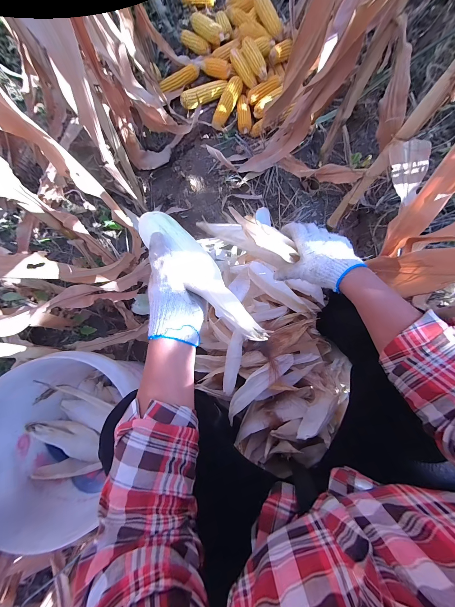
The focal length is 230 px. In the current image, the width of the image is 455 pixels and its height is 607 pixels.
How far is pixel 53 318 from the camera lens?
0.621 metres

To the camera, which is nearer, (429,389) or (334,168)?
(429,389)

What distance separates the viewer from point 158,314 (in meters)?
0.273

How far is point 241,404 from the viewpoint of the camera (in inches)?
19.91

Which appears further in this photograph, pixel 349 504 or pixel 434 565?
pixel 349 504

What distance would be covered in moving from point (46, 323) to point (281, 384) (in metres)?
0.619

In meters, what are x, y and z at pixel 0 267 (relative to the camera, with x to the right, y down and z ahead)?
(-0.301, -0.047, 0.302)

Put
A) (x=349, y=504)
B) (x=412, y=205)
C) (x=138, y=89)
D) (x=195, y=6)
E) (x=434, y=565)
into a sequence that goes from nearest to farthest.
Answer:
(x=434, y=565), (x=349, y=504), (x=412, y=205), (x=138, y=89), (x=195, y=6)

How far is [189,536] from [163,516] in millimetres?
40

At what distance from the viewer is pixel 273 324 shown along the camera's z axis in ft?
1.967

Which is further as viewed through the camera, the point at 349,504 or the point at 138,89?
the point at 138,89

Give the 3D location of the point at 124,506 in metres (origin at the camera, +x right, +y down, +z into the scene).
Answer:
(-0.099, 0.195, 0.220)

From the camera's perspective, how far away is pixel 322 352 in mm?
566

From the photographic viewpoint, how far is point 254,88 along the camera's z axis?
872 millimetres

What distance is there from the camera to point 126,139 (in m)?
0.730

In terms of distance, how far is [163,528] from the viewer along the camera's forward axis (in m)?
0.215

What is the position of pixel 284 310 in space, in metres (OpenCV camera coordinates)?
(0.154, 0.019, 0.617)

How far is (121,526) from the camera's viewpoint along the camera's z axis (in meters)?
0.211

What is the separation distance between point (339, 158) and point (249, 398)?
3.242ft

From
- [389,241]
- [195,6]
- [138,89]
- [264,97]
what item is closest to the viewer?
[389,241]

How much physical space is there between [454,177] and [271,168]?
610mm

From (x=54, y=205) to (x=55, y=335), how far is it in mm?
447

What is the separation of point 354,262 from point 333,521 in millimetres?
299
